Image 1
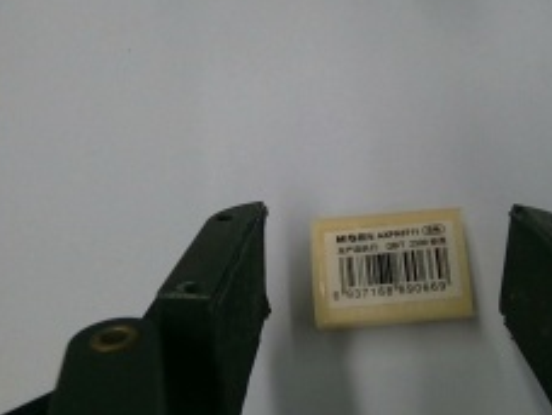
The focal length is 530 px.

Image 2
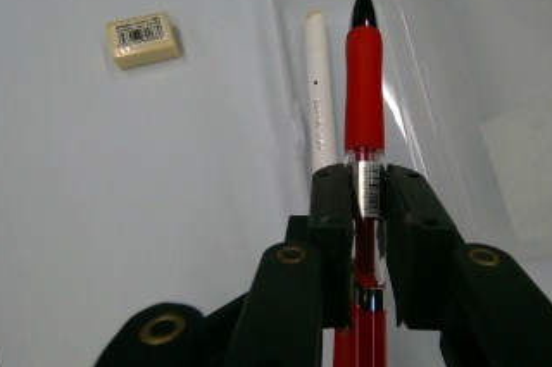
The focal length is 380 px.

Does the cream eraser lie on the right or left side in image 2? left
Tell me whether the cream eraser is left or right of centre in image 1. right
